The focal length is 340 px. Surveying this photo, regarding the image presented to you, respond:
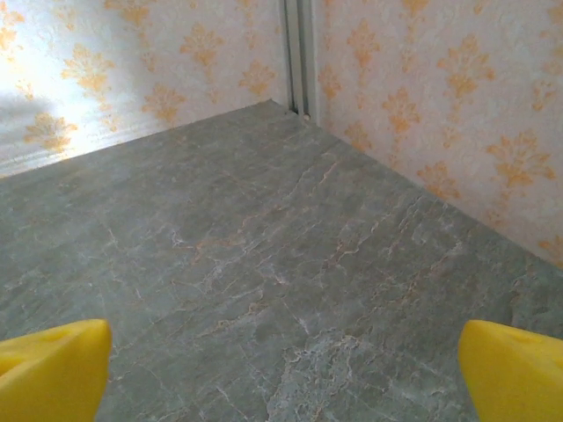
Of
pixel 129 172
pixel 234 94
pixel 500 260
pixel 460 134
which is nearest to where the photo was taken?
pixel 500 260

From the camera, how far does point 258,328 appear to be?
0.222 m

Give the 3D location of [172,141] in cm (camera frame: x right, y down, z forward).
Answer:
(-15.0, -8.8, 45.8)

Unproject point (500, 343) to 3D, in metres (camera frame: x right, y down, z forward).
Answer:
(0.049, 0.031, 0.077)

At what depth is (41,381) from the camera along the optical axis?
0.222ft

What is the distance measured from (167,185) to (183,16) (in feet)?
0.743

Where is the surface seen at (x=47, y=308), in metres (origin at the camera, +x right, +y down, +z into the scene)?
(-0.175, 0.074, 0.251)

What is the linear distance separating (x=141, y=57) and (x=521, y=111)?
42.0 cm

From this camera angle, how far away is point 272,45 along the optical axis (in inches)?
19.80

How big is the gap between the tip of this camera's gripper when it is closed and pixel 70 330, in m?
0.053

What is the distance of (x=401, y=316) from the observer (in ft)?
0.723

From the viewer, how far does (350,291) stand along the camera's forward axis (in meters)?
0.239

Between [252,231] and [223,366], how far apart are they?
12.1 centimetres

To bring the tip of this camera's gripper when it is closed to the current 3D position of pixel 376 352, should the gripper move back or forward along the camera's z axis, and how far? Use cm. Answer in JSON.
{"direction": "forward", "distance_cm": 10.9}

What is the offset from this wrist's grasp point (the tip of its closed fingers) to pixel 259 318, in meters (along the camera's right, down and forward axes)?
(-0.017, 0.038, 0.135)

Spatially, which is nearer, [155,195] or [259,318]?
[259,318]

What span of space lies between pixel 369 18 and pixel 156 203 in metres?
0.306

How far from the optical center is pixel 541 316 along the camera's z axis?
211 mm

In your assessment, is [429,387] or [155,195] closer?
[429,387]

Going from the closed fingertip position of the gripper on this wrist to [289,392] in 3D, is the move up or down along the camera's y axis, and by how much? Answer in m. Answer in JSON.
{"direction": "down", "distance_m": 0.067}

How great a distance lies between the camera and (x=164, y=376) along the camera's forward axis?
0.202 metres

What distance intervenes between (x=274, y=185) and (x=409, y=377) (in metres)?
0.218

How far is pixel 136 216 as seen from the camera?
0.331 m

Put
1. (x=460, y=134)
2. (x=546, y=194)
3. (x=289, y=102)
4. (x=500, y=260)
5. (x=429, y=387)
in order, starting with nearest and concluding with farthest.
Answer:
(x=429, y=387) < (x=500, y=260) < (x=546, y=194) < (x=460, y=134) < (x=289, y=102)

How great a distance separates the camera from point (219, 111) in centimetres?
51.8

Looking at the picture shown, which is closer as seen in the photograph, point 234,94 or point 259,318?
point 259,318

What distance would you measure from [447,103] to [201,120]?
33.3 cm
